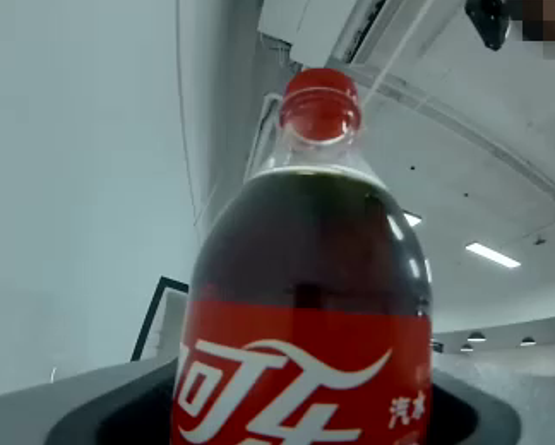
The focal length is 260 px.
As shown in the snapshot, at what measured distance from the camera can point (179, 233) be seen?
211.1 cm

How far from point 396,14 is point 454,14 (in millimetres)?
653

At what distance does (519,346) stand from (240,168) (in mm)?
6804

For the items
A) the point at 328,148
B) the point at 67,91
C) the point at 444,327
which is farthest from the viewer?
the point at 444,327

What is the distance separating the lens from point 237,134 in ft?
9.408

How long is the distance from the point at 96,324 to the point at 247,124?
2454mm

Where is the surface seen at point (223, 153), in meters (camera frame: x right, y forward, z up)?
(-0.581, 2.712, 0.746)

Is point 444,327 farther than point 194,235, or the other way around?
point 444,327

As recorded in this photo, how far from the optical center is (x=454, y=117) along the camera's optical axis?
2023 mm

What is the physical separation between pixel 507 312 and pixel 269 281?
22.817ft

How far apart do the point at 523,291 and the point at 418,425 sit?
6657 millimetres

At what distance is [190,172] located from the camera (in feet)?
6.145

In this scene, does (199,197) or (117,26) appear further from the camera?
(199,197)

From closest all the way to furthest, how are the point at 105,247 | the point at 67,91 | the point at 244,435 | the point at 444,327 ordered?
1. the point at 244,435
2. the point at 67,91
3. the point at 105,247
4. the point at 444,327

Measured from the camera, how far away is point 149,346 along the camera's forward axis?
58.3cm

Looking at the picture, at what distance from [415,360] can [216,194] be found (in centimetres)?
313.6

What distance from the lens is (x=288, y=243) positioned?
67 millimetres

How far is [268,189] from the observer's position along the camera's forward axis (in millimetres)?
79

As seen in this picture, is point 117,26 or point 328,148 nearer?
point 328,148

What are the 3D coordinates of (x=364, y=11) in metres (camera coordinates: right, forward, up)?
(0.500, 1.246, 1.266)

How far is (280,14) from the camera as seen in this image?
1.307 m

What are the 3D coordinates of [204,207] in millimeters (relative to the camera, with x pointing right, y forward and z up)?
(-776, 2710, 157)

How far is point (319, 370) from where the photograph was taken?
0.180 ft
